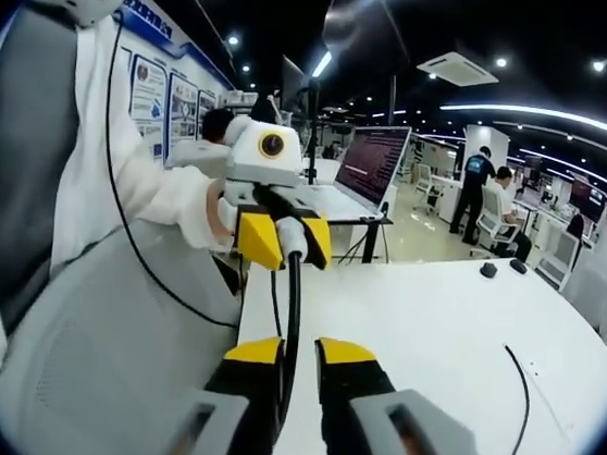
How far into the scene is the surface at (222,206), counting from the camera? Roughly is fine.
18 centimeters
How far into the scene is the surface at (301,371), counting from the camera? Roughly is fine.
31 centimeters
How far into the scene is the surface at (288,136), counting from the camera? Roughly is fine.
22 centimeters
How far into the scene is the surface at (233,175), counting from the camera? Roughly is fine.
22 centimeters
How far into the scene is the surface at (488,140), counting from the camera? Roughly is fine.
409 centimeters
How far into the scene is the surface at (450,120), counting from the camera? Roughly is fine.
452 centimeters
